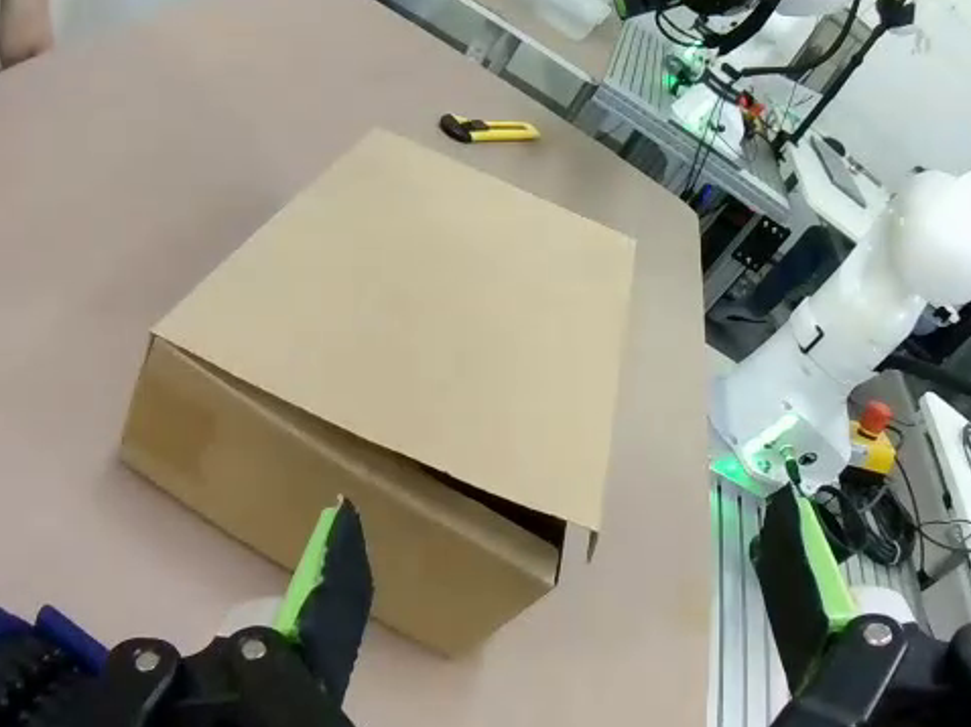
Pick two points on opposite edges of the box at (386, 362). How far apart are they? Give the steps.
Actual size ≈ 19.5 cm
Endpoints: (218, 268), (604, 485)
Size in pixels = √((604 − 218)² + (485 − 268)²) = 443 px
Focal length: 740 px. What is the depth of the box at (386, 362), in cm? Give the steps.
Distance = focal length × actual size / size in pixels = 740 × 19.5 / 443 = 32.6 cm
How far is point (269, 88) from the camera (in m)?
0.664
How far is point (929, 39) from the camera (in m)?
2.851
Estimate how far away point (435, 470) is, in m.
0.288
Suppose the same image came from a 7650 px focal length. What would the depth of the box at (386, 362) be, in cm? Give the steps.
Distance = focal length × actual size / size in pixels = 7650 × 19.5 / 443 = 336.7 cm
